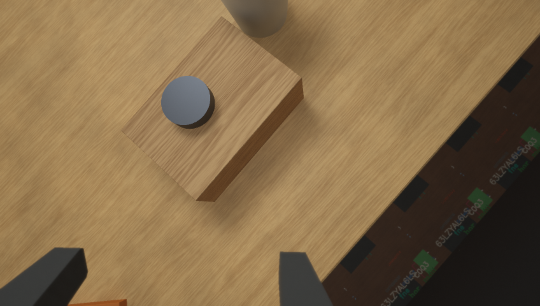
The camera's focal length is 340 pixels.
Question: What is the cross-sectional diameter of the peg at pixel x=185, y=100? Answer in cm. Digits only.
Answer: 5.0

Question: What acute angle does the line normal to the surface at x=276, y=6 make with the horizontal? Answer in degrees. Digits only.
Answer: 7

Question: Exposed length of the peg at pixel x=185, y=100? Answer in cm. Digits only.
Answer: 1.6

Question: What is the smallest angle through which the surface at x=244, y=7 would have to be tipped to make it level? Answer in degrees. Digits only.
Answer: 83

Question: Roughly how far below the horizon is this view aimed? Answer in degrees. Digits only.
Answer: 78

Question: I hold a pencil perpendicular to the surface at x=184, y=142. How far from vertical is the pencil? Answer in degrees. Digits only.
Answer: 0

